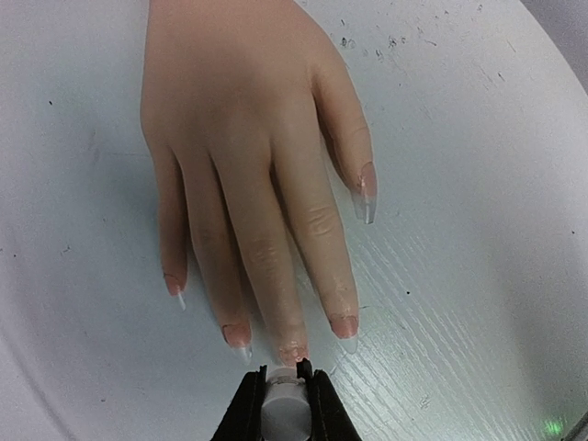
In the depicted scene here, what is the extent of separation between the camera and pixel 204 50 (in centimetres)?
10.3

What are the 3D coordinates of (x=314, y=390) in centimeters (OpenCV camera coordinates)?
(0.8, 4.7, 7.9)

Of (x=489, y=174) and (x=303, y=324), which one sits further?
(x=489, y=174)

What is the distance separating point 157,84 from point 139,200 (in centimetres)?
5.2

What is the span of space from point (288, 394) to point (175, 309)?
72 mm

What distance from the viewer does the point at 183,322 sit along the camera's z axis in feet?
0.42

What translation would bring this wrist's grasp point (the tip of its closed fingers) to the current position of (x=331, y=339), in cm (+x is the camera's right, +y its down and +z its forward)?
(1.6, -0.1, 3.5)

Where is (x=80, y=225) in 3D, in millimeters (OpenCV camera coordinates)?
(-99, 2, 129)

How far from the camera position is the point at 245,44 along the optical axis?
0.10m

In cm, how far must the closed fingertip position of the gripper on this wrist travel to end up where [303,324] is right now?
2.4

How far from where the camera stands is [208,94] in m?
0.10

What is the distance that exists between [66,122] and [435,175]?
18.7 cm

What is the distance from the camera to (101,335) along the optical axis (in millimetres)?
126

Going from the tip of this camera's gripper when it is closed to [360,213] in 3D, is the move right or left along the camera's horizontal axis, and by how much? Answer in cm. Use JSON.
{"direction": "right", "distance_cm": 2.8}

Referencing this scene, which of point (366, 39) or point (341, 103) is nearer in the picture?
point (341, 103)

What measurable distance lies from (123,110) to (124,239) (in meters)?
0.06

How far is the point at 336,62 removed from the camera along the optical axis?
116mm

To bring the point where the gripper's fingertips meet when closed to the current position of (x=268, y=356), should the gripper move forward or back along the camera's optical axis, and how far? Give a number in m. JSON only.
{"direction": "forward", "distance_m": 0.033}

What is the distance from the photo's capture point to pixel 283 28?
0.11 meters

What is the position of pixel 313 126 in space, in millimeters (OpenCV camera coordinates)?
(9, -33, 108)

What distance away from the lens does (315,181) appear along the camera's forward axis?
0.11 metres

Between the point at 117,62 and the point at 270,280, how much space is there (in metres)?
0.14

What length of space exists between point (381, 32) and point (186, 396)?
7.96 inches

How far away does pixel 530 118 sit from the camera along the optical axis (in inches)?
5.45
